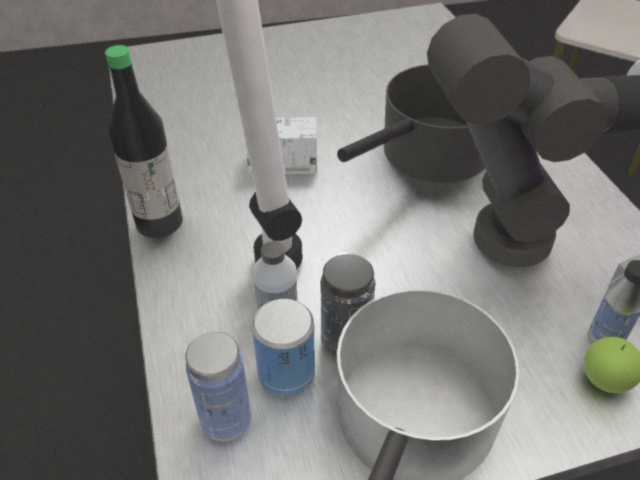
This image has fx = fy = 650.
[request] The pot at pixel column 419, row 140 is how far from the camera in cm? Reply in plain English.
[reply] By my estimate, the pot at pixel column 419, row 140 is 106.4 centimeters from the camera.
[request] I'm trying to figure out if the jar at pixel column 218, row 386 or the spot at pixel column 224, row 71 is closer to the camera. Which? Reply in plain English.
[reply] Of the jar at pixel column 218, row 386 and the spot at pixel column 224, row 71, the one in front from the camera's view is the jar at pixel column 218, row 386.
[request] Find out if the can at pixel column 284, row 347 is farther than 30 centimeters from the camera
[reply] Yes
[request] which one closer to camera, the spot at pixel column 517, row 244 or the spot at pixel column 72, row 110? Reply in plain English.
[reply] In this photo, of the spot at pixel column 517, row 244 and the spot at pixel column 72, row 110, the one closer to the camera is the spot at pixel column 517, row 244.
[request] Straight-line distance, the pot at pixel column 419, row 140 to the spot at pixel column 572, row 170 in cm? Reply in plain English.
[reply] Straight-line distance, the pot at pixel column 419, row 140 to the spot at pixel column 572, row 170: 29.1 centimeters.
